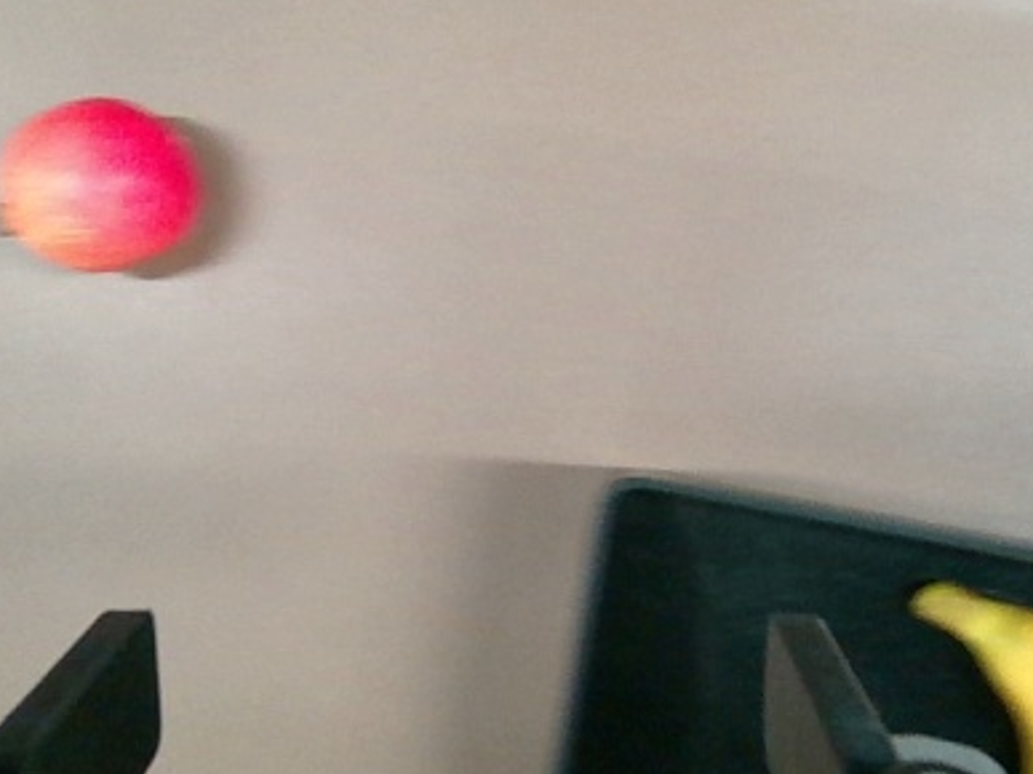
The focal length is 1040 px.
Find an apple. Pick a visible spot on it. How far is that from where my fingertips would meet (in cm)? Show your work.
Where the fingertips would meet: pixel (461, 669), depth ≈ 16.4 cm
Apple: pixel (100, 188), depth ≈ 42.0 cm
Forward = object depth - fingertip depth = 42.0 - 16.4 = 25.6 cm
Right of the fingertips ≈ -16.3 cm
Down from the fingertips ≈ -9.9 cm
Straight-line distance = sqrt(forward^2 + right^2 + down^2) = sqrt(25.6^2 + (-16.3)^2 + (-9.9)^2) = 31.9 cm
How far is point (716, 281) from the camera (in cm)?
47.5
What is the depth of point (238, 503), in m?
0.477
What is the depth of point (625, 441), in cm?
47.3
